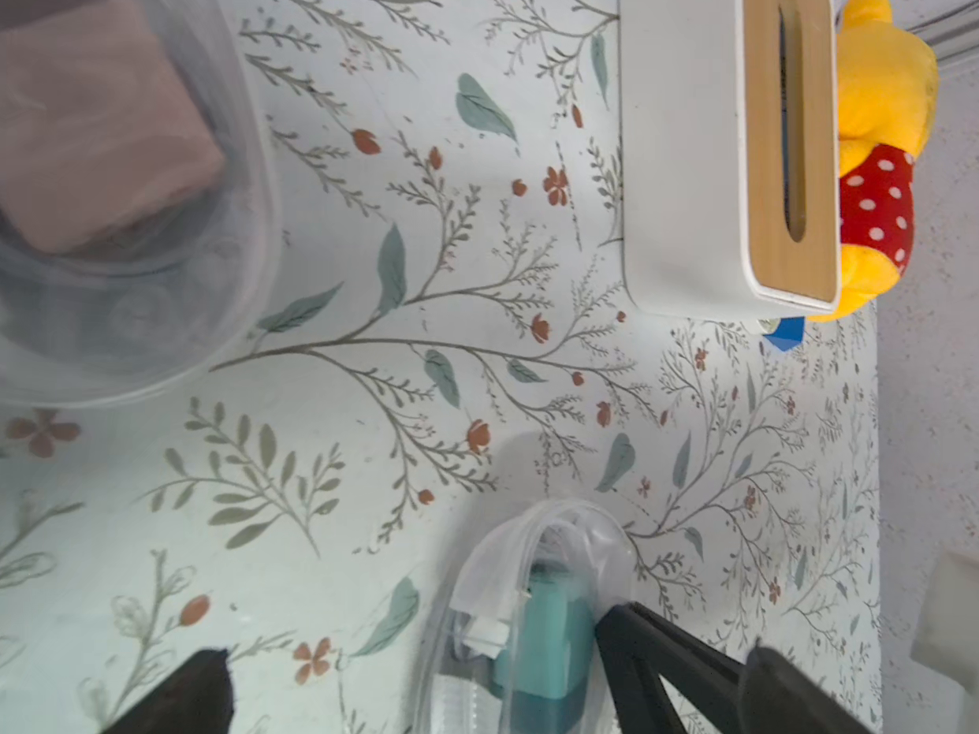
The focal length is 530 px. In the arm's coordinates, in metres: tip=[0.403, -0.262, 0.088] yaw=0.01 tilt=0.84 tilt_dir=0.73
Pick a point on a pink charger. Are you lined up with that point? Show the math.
Pink charger: at (59, 120)
Going straight down, the gripper lands at: (327, 572)
Error right in the image ~ -0.063 m
Error up in the image ~ 0.095 m
Image right, in the arm's axes = (cos(yaw), sin(yaw)) = (cos(0.01), sin(0.01)) = (1.000, 0.010)
Image up, in the arm's axes = (-sin(yaw), cos(yaw)) = (-0.010, 1.000)
Move = error right * image right + error up * image up = -0.063 * (1.000, 0.010) + 0.095 * (-0.010, 1.000) = (-0.064, 0.094) m
New position = tip + move = (0.403, -0.262) + (-0.064, 0.094) = (0.339, -0.168) m
Distance to move = sqrt((-0.064)**2 + 0.094**2) = 0.114 m
Lined up (within 0.02 m)? 0.114 >= 0.02, so no
